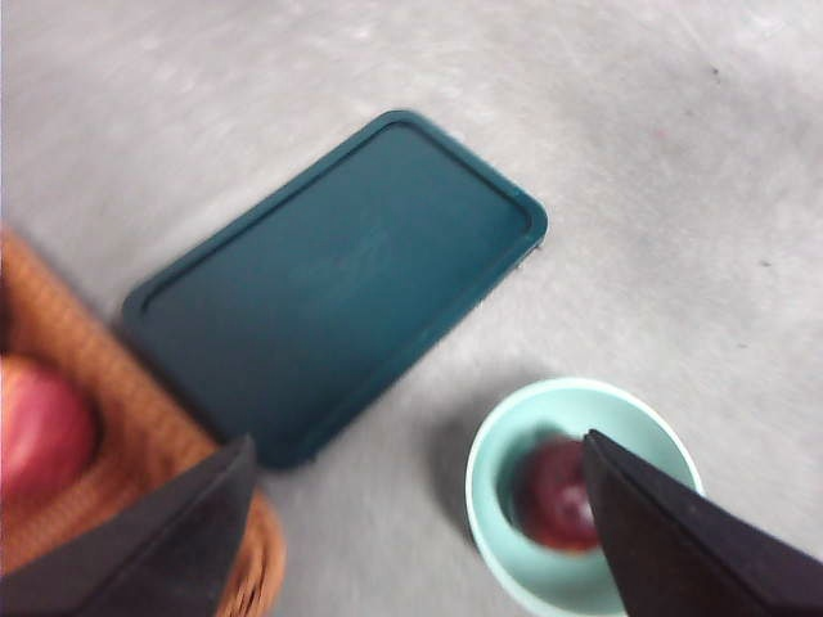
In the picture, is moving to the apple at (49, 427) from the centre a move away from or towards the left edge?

Towards.

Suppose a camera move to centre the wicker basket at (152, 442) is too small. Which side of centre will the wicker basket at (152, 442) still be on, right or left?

Left.

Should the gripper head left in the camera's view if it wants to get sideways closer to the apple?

Yes.

